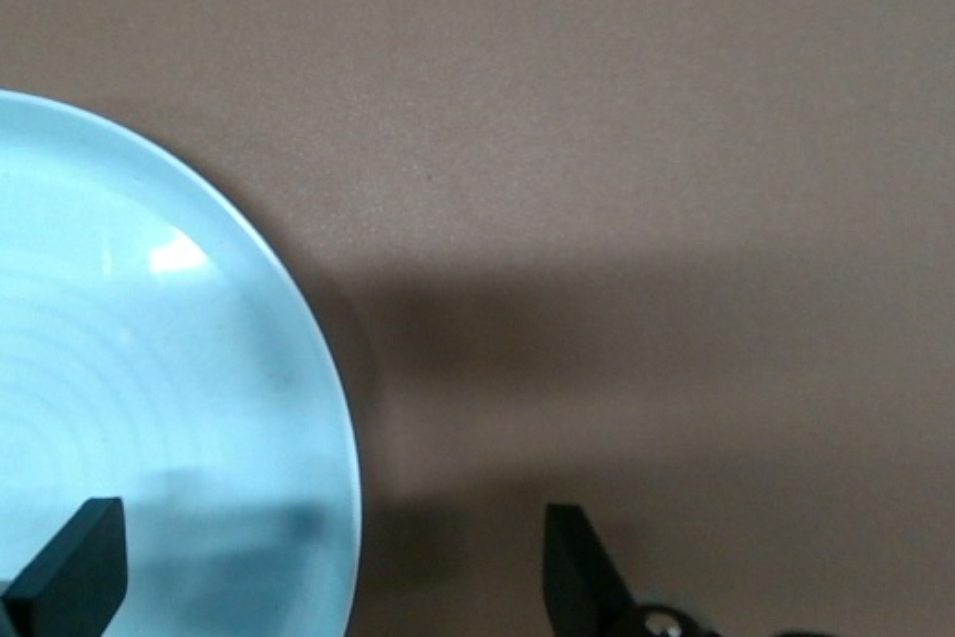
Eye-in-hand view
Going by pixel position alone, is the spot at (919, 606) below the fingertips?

yes

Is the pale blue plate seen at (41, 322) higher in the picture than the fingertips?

yes

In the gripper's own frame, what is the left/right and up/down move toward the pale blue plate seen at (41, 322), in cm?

7.4 centimetres to the left, 4.4 centimetres up

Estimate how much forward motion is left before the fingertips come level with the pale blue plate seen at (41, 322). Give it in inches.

0.6 inches

